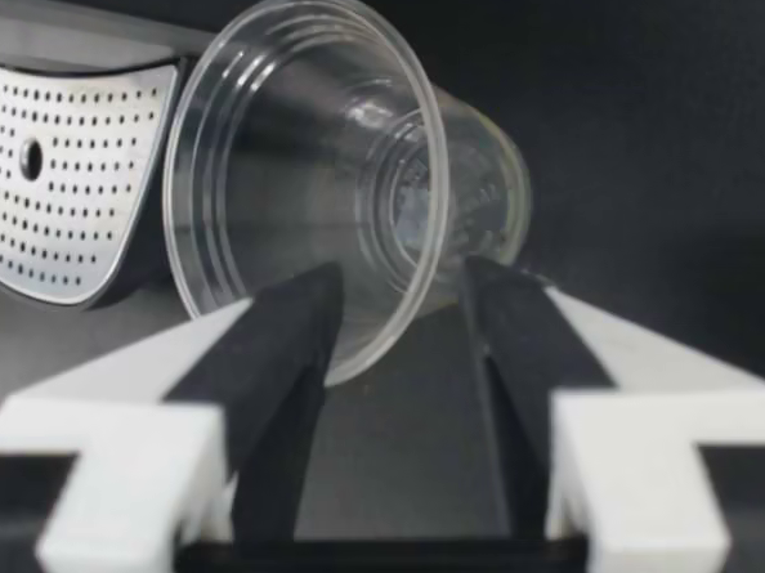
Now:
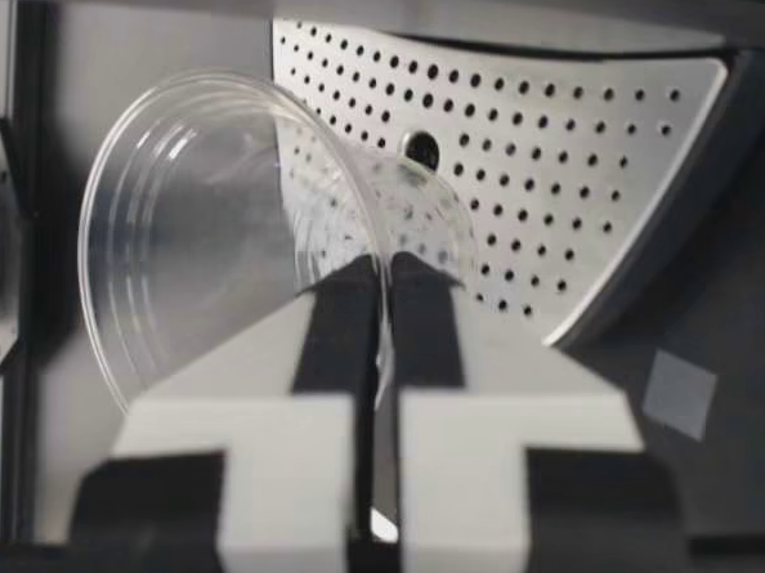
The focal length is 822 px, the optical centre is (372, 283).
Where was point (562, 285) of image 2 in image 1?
[115, 237]
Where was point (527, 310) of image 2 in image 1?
[97, 260]
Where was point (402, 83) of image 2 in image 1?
[20, 105]
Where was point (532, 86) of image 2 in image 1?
[88, 97]
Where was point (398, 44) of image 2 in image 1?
[17, 77]
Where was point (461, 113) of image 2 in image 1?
[53, 123]
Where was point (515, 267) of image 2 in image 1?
[87, 228]
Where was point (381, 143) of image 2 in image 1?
[10, 153]
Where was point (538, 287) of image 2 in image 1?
[100, 240]
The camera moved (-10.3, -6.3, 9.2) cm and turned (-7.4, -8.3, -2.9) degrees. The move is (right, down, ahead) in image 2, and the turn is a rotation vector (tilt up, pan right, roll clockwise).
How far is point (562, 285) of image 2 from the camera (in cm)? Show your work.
Same point in image 1: (115, 237)
Lens distortion: small
Without the rotation = (115, 237) rotated by (7.4, 8.3, 2.9) degrees = (243, 123)
Disparity in x = 243 - 562 = -319 px
Pixels from centre = 243 - 372 = -129 px
Depth = (focal length * move right - pixels from centre * move ahead) / disparity = (822 * (-10.3) - (-129) * 9.2) / (-319) = (-8466.6 - (-1186.8)) / (-319) = -7279.8 / (-319) = 22.8 cm
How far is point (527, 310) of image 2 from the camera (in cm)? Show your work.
Same point in image 1: (97, 260)
Lens distortion: small
Without the rotation = (97, 260) rotated by (7.4, 8.3, 2.9) degrees = (226, 145)
Disparity in x = 226 - 527 = -301 px
Pixels from centre = 226 - 372 = -146 px
Depth = (focal length * move right - pixels from centre * move ahead) / disparity = (822 * (-10.3) - (-146) * 9.2) / (-301) = (-8466.6 - (-1343.2)) / (-301) = -7123.4 / (-301) = 23.7 cm
